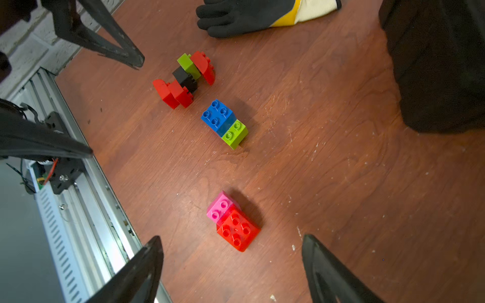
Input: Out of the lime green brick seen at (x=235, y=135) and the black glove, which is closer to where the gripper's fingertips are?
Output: lime green brick
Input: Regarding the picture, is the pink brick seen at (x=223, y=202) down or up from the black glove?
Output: down
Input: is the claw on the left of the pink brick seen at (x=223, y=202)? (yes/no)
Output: no
